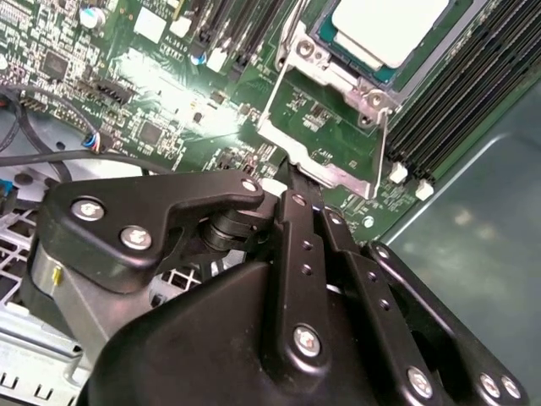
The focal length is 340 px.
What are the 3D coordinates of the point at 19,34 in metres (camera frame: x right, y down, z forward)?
(-0.128, -0.086, 0.171)

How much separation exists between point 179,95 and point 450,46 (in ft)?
0.470

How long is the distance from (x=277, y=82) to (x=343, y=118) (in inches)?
1.71

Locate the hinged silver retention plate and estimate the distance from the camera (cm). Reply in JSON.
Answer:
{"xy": [321, 139], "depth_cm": 19.6}

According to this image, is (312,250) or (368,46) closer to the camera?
(312,250)

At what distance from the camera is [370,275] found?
96mm

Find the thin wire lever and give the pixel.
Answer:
(383, 145)

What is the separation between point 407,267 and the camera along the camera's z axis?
118 mm

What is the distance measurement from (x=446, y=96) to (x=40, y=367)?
0.262 metres

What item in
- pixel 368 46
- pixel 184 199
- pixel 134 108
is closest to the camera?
pixel 184 199

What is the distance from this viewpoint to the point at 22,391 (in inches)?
7.40

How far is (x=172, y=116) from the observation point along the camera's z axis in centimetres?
19.1

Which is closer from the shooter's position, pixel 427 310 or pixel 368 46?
pixel 427 310

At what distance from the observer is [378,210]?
8.66 inches

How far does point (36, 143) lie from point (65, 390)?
14.2 cm

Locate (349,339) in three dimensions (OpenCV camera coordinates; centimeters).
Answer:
(1.9, 3.2, 7.8)

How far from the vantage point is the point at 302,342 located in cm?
6.2

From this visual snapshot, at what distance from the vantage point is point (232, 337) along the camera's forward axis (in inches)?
2.52

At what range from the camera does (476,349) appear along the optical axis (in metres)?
0.089
